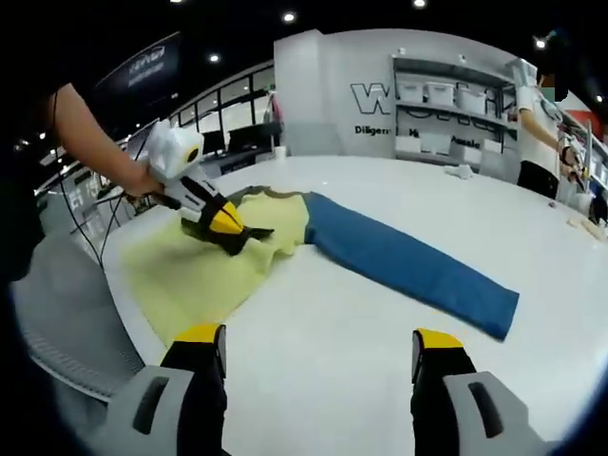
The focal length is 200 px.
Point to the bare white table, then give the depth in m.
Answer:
[380, 351], 0.138 m

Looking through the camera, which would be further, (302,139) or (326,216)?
(302,139)

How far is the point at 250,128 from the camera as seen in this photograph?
10.261ft

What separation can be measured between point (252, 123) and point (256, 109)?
0.32 m

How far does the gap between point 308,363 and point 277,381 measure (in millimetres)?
28

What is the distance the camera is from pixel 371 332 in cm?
15.5

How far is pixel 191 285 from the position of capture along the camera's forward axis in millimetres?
215

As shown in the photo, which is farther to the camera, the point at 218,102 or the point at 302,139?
the point at 218,102

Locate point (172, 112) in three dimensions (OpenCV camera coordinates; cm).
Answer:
(-425.2, -376.1, 399.8)

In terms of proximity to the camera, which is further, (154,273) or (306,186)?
(306,186)

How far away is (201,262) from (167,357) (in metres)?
0.22

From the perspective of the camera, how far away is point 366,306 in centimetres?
18.3

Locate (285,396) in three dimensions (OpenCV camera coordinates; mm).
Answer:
(-21, 113, 110)

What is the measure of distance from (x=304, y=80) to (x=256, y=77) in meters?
1.65

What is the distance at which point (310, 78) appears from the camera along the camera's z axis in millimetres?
2093

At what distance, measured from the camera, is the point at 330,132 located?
4.574 ft

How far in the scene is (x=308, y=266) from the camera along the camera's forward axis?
9.62 inches

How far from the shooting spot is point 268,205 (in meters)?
0.43
